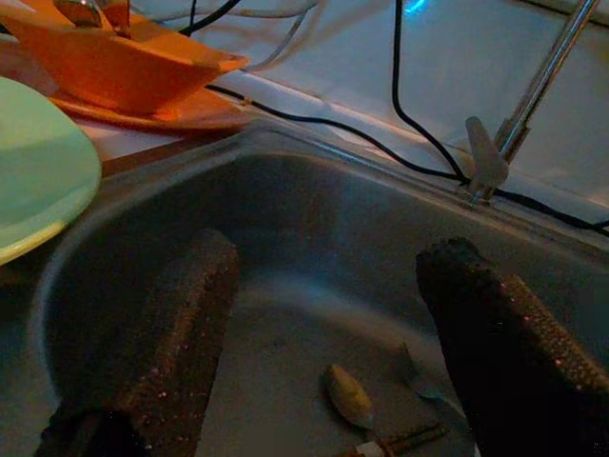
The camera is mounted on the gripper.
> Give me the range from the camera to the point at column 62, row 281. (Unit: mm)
Around 139 millimeters.
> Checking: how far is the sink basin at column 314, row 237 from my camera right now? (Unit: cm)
Estimated at 42.3 centimeters.
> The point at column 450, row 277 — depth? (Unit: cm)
Roughly 8.5 centimeters from the viewpoint.
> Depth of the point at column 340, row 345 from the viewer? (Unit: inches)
The point at column 340, row 345 sits about 16.0 inches away.
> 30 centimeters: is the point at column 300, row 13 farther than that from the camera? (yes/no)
yes
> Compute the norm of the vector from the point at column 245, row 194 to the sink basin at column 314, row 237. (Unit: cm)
Best guess: 10.7 centimeters.
